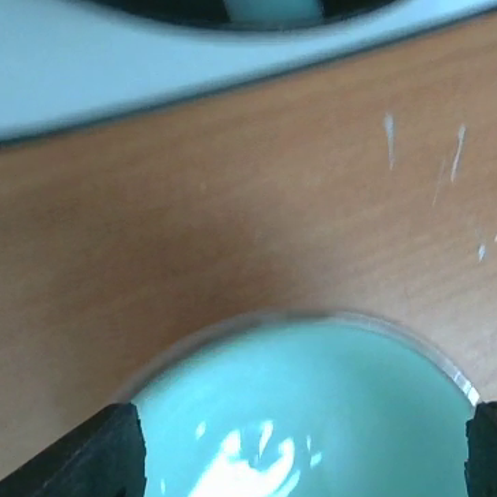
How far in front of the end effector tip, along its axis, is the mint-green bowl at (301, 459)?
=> 53 millimeters.
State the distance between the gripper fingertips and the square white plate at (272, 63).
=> 109 millimeters.
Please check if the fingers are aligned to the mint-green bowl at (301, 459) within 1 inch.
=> No.
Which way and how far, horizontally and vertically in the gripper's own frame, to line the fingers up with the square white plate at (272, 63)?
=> 9 millimeters left / 53 millimeters up.
